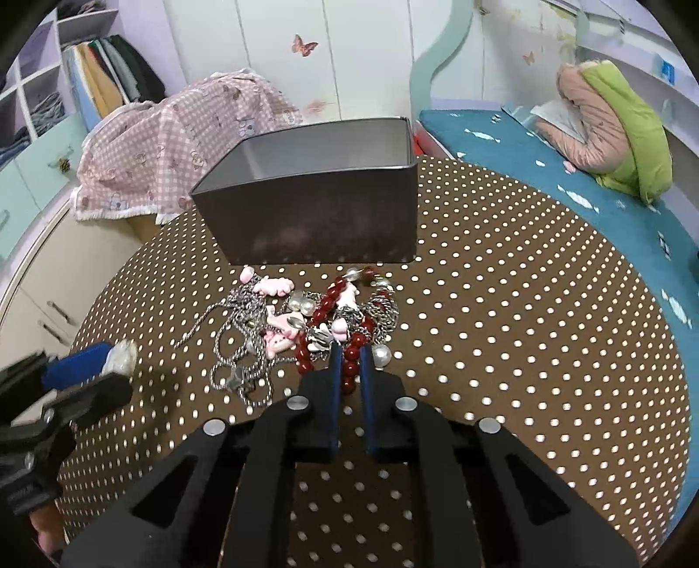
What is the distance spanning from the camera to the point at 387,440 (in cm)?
6.7

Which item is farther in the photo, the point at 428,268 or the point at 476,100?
the point at 476,100

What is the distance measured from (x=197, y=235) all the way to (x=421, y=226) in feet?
0.689

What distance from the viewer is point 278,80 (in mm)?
1016

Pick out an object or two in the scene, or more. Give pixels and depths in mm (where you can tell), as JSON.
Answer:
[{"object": "red bead bracelet", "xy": [349, 349]}, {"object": "open dark tin box", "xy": [323, 218], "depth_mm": 152}]

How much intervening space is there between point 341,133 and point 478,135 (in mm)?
1077

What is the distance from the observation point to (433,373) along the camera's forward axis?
0.411 ft

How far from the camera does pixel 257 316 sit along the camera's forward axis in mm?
156

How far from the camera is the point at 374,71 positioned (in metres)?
1.019

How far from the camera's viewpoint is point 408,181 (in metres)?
0.128

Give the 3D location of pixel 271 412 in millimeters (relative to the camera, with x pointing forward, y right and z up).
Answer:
(73, -23, -38)

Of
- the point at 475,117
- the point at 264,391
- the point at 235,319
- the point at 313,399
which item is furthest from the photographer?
the point at 475,117

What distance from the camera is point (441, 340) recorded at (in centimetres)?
13.6

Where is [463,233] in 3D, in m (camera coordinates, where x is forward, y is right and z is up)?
(0.183, 0.084, 0.037)

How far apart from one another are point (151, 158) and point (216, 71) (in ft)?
2.526

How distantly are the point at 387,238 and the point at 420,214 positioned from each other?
61 mm

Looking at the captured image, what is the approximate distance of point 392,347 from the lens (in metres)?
0.138

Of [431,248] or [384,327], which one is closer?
[384,327]
